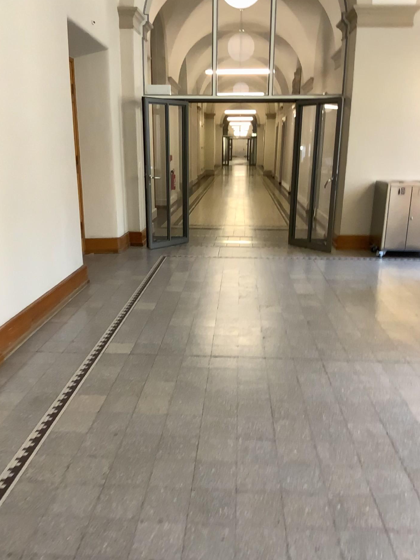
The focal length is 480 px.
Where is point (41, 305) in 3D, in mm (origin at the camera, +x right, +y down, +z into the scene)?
(-1449, 221, 4143)

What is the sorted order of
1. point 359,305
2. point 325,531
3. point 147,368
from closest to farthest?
1. point 325,531
2. point 147,368
3. point 359,305

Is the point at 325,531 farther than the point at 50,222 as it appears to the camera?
No

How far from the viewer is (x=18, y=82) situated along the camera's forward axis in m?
3.66

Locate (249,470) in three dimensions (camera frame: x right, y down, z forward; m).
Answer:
(0.18, 0.90, 2.29)

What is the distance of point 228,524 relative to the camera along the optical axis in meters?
1.97

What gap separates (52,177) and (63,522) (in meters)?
3.16

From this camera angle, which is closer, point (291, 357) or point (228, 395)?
point (228, 395)

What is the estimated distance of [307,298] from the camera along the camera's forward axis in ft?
15.6

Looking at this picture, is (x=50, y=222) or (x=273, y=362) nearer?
(x=273, y=362)

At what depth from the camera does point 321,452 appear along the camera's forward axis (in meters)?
2.43

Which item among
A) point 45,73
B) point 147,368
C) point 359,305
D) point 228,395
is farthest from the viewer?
point 359,305

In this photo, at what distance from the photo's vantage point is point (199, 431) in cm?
260

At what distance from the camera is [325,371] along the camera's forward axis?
328cm

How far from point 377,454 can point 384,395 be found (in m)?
0.63

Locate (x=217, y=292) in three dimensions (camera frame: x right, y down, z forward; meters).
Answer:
(0.08, 0.13, 4.97)

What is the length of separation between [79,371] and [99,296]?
1.63 metres

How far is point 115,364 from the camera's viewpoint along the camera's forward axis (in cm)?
338

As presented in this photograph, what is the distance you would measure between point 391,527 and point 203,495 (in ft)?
2.55

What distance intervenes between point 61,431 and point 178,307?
6.83 ft

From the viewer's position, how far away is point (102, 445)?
2.48 meters

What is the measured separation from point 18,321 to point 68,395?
41.5 inches

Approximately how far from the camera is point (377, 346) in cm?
369
